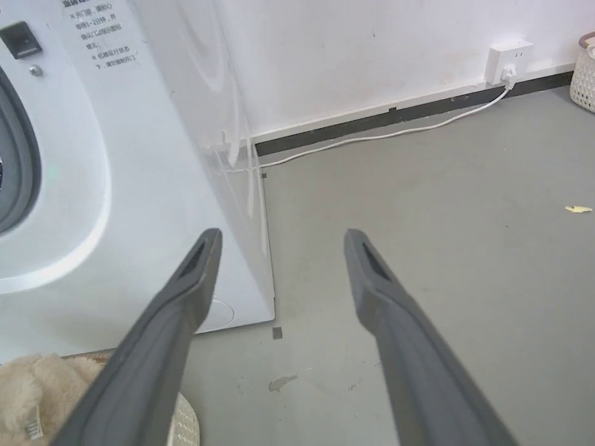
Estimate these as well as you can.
The socket at (508, 62) and the surface at (559, 16) sit about 15.8 centimetres from each other.
The image puts the socket at (508, 62) at a depth of 78.8 centimetres.
The depth of the surface at (146, 333) is 6.8 centimetres.
Checking the small yellow scrap at (577, 209) against the surface at (73, 96), the one with less depth is the surface at (73, 96).
Measured from the camera, the surface at (559, 16) is 75.4 centimetres away.
Between the surface at (134, 166) and the surface at (411, 107), the one lying at greater depth is the surface at (411, 107).
Relative to the camera, the surface at (201, 284) sits at a depth of 8.5 centimetres.
From where the picture was taken, the surface at (101, 67) is about 20.5 centimetres away.
